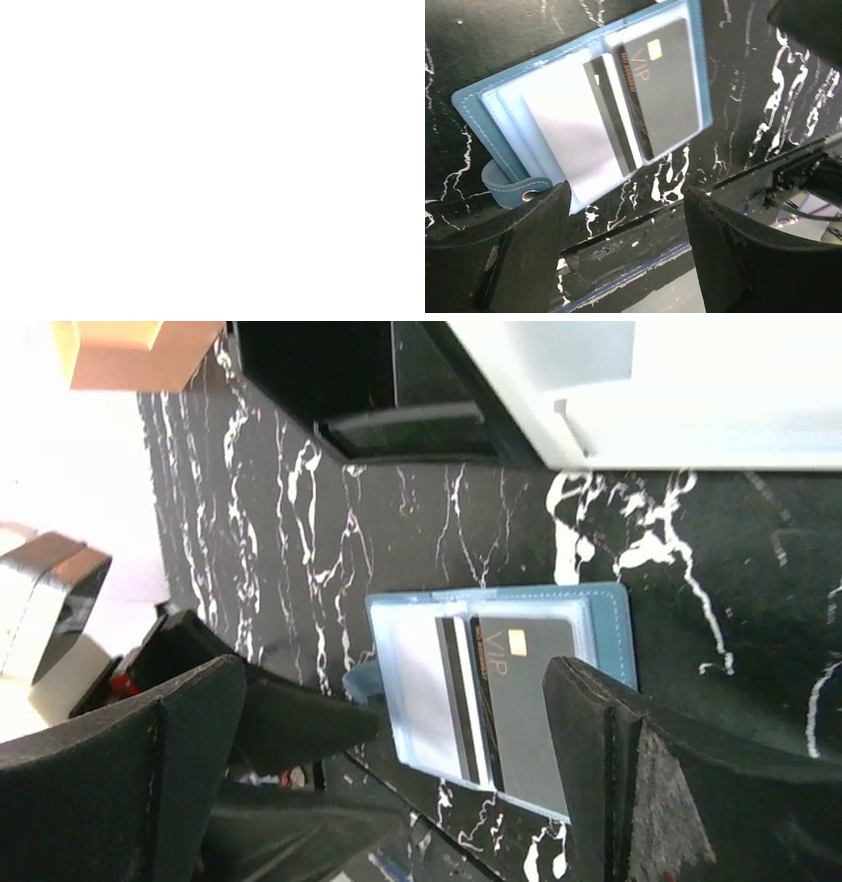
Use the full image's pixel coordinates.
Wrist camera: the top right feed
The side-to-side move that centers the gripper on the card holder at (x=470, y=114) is 8cm to the left.
